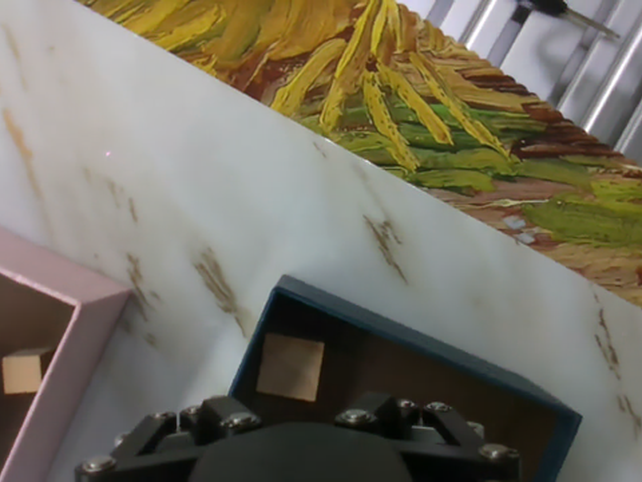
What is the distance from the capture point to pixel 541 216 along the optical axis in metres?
0.34

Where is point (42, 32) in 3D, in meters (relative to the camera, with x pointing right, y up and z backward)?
(-0.153, 0.114, -0.330)

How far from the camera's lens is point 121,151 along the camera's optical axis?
0.33 metres

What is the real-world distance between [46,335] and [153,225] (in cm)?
8.4

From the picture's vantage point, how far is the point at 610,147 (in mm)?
337

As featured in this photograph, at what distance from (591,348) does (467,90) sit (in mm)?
158

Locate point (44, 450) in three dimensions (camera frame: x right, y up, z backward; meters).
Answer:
(-0.140, -0.106, -0.305)

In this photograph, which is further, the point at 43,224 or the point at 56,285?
the point at 43,224

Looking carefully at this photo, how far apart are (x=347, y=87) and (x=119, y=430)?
8.98 inches

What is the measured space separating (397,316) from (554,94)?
0.15m

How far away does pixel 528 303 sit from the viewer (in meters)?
0.34

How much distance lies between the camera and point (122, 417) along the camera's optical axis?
1.103ft

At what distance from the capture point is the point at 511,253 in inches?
13.25

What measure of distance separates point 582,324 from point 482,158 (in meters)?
0.11

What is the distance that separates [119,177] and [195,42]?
0.09 meters

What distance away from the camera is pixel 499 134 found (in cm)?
33.6

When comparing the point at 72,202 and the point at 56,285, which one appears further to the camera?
the point at 72,202

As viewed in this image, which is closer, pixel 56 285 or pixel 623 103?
pixel 56 285

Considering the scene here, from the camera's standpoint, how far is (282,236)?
1.100 ft

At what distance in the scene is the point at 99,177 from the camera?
1.093 ft

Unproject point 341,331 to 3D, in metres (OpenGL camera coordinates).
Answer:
(0.011, -0.050, -0.335)
